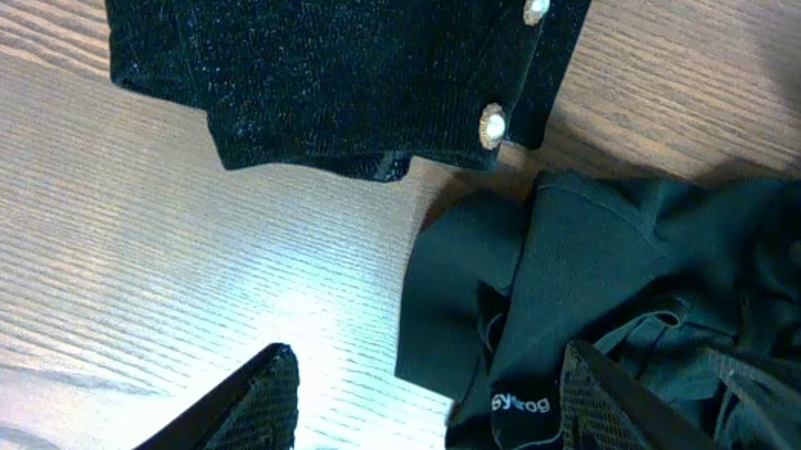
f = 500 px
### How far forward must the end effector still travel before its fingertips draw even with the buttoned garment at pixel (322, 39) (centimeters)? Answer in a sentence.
The forward offset of the buttoned garment at pixel (322, 39) from the gripper's fingertips along the gripper's axis is 21.1 centimeters.

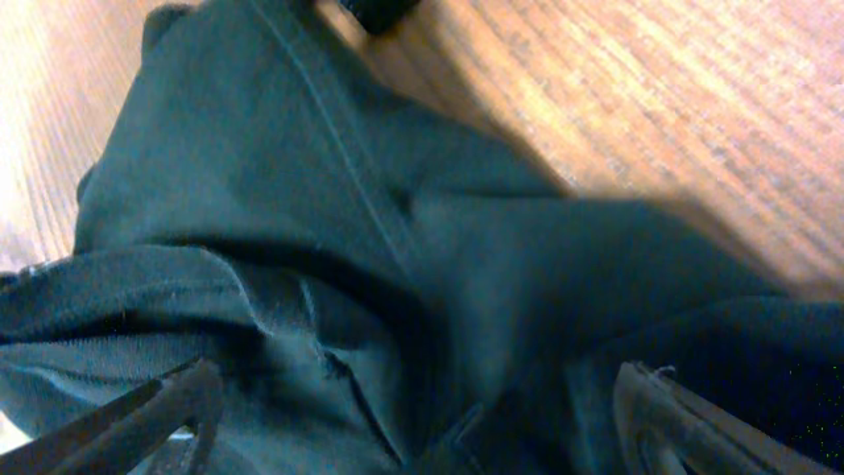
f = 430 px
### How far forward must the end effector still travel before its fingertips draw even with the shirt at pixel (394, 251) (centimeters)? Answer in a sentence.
The forward offset of the shirt at pixel (394, 251) from the gripper's fingertips along the gripper's axis is 4.4 centimeters.

